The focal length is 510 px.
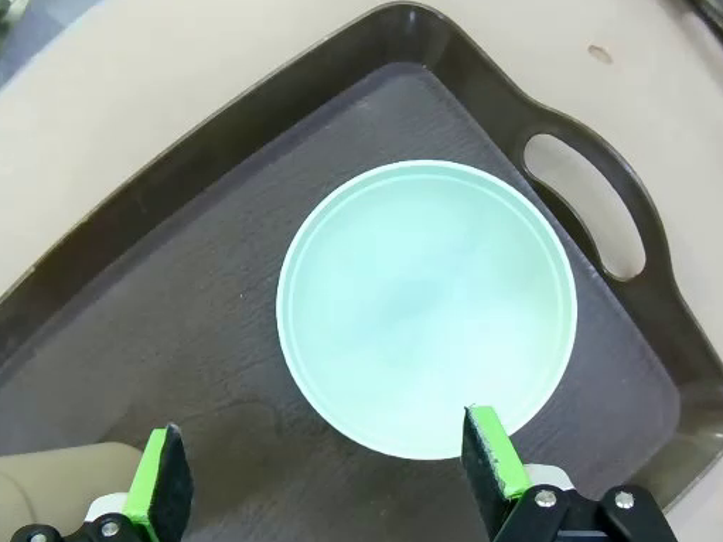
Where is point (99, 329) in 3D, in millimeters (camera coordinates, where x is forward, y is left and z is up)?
(249, 140, -31)

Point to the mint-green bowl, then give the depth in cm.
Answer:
(426, 310), 23.1 cm

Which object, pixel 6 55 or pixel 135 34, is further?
pixel 6 55

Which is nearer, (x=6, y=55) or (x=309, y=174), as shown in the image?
(x=309, y=174)

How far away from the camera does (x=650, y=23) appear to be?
0.869ft

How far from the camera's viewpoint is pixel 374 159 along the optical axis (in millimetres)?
255

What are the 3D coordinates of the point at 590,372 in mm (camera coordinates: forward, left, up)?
(230, -112, -50)

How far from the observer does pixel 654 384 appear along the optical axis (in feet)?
0.75

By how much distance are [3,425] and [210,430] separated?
0.14 metres

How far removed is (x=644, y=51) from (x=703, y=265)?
135mm

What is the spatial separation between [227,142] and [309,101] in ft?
0.16

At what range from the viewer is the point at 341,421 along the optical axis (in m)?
0.18

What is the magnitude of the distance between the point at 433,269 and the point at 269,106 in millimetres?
116

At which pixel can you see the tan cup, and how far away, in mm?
[9, 496], 123 mm

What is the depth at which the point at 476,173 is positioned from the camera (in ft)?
0.64

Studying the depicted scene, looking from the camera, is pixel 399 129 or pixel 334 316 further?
pixel 399 129

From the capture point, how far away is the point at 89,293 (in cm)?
25.2

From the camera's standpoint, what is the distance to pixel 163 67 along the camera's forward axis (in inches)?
10.96

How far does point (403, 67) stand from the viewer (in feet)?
0.86
